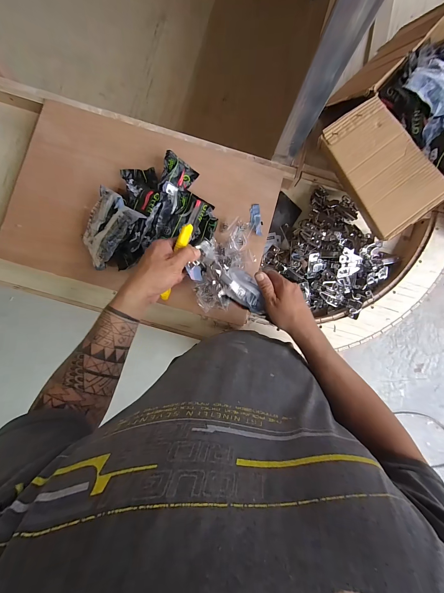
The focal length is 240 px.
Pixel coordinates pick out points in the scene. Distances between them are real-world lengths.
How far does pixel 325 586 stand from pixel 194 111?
170.9cm

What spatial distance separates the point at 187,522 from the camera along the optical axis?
148 millimetres

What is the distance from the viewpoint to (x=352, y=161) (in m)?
0.47

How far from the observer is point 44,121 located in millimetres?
547

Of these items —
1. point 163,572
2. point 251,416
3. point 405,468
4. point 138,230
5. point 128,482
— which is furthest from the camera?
point 138,230

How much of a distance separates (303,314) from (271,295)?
0.211 feet

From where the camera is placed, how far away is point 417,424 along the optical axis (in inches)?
56.42

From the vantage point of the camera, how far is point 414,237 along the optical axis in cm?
61.6

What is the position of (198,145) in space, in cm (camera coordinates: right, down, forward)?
(-5.5, -35.0, 56.5)

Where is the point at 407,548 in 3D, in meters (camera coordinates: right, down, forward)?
(0.125, 0.169, 0.163)

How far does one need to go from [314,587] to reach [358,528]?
0.170ft

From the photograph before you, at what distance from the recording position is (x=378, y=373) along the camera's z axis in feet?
4.70

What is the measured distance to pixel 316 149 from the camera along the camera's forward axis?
60.8 cm

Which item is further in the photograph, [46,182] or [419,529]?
[46,182]

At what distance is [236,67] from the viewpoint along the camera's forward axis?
126.3 centimetres

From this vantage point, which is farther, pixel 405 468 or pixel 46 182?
pixel 46 182

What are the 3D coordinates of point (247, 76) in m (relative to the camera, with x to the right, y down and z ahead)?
(0.133, -1.133, 1.248)

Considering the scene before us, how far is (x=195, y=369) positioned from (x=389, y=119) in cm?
57.9

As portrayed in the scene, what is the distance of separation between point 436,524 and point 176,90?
1.81 metres

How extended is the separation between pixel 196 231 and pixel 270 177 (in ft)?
0.74

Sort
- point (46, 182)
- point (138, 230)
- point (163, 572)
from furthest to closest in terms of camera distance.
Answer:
point (46, 182) > point (138, 230) > point (163, 572)

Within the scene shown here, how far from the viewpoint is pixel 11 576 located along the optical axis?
125mm

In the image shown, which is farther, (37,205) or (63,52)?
(63,52)
